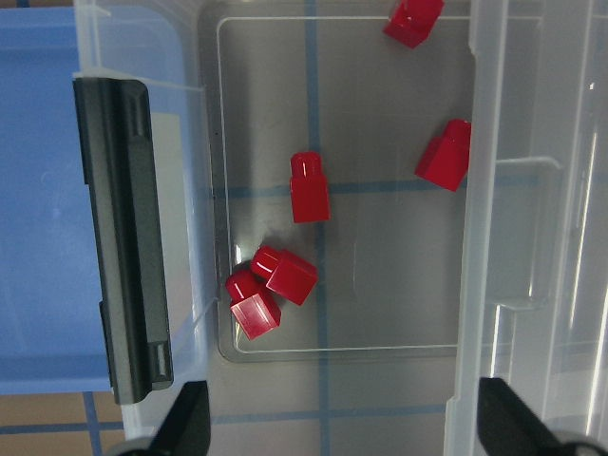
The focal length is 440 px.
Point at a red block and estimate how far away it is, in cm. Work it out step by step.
Location: (292, 277)
Edges: (254, 255), (310, 288)
Span in the image = √((310 - 254)² + (288 - 255)²) = 65 px
Actual span ≈ 5.8 cm
Depth = focal length × actual span / span in the image = 440 × 5.8 / 65 = 39.3 cm
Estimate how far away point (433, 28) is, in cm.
37.5
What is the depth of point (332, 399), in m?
0.453
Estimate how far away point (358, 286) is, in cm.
42.6
